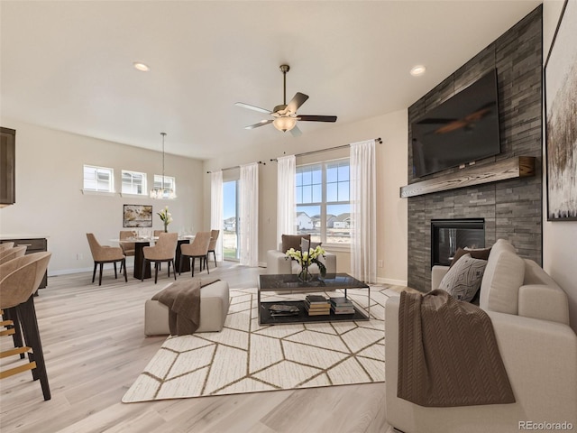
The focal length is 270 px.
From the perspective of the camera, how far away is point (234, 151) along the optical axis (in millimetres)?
7148

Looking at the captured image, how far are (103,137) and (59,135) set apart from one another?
75 cm

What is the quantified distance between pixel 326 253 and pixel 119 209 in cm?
507

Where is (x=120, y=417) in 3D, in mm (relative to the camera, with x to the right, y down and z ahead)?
(-943, 1126, 1505)

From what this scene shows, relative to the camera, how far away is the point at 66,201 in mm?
5645

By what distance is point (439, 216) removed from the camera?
12.3 feet

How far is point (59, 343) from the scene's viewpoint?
7.97 feet

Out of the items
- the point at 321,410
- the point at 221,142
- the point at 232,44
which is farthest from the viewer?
the point at 221,142

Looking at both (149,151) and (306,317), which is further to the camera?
(149,151)

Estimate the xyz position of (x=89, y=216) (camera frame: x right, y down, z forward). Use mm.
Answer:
(-4424, 10, 5969)

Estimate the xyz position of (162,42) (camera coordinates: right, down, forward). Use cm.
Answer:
(-130, -179, 277)

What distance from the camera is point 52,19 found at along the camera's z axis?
8.10ft

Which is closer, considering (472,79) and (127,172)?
(472,79)

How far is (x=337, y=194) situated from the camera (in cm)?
543

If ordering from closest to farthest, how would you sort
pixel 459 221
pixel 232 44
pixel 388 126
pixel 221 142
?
1. pixel 232 44
2. pixel 459 221
3. pixel 388 126
4. pixel 221 142

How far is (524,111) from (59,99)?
594cm

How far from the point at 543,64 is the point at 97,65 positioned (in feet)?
14.9

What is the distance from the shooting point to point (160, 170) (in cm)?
719

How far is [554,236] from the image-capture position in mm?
1971

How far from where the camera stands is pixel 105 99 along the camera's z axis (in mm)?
4066

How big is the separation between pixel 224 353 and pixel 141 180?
6.03 m

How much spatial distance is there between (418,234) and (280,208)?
289 centimetres

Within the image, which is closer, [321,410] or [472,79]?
[321,410]
